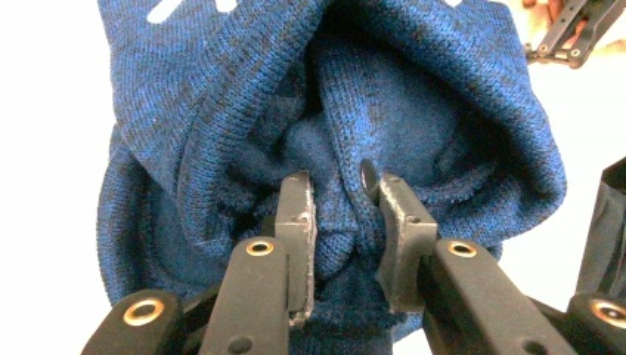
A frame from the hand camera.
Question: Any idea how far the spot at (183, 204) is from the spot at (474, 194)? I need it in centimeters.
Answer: about 9 cm

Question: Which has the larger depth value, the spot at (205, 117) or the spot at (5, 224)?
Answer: the spot at (5, 224)

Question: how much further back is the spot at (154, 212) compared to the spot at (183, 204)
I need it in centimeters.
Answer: about 3 cm

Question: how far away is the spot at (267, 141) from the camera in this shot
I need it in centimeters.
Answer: about 11 cm

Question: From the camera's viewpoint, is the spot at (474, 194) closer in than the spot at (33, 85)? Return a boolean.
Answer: true

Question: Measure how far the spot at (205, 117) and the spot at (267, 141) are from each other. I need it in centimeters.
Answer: about 3 cm

